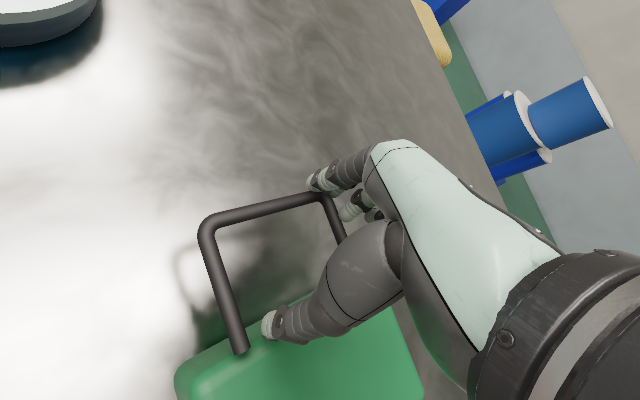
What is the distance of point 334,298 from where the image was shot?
4.26 inches

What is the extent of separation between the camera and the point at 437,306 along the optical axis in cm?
7.3

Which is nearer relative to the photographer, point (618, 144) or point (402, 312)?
point (402, 312)

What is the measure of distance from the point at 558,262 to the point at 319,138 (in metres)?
0.289

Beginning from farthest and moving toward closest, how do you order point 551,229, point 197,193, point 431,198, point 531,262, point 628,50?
point 551,229, point 628,50, point 197,193, point 431,198, point 531,262

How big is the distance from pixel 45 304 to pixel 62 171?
8.2 cm

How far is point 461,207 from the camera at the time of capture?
0.085 meters

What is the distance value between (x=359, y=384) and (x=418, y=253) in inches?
6.16

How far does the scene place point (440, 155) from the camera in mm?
503

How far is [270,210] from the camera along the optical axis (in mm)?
193

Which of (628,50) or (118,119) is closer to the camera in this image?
(118,119)

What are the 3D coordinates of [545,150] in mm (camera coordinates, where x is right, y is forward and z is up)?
(1825, 2288, 401)

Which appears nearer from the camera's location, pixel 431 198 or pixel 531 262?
pixel 531 262

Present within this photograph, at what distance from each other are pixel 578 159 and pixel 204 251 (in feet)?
13.608

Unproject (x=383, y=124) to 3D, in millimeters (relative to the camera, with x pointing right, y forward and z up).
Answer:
(96, 427, 114)

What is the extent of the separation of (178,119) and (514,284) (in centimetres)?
25.7

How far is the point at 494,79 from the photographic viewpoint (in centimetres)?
352.0

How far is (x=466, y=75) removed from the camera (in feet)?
11.292

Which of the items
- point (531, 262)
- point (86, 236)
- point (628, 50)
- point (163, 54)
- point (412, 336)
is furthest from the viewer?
point (628, 50)

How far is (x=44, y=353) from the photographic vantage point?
0.154 metres

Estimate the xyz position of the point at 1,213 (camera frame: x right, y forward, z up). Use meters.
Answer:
(-0.182, 0.162, -0.008)

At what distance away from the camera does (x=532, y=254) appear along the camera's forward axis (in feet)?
0.231

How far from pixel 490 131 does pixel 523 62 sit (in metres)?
2.013
